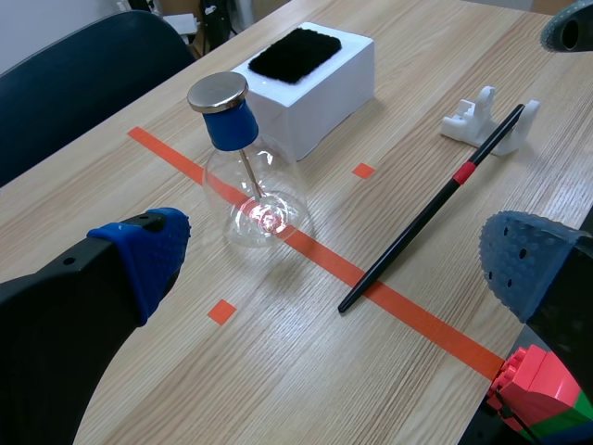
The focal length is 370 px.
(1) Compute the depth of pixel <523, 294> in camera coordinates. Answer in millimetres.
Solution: 91
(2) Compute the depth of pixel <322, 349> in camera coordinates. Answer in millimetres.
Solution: 299
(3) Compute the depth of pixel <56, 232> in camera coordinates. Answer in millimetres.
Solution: 425
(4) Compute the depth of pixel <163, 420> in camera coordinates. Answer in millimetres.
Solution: 283
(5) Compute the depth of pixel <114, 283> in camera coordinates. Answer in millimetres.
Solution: 82
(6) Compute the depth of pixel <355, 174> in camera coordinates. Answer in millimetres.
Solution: 411
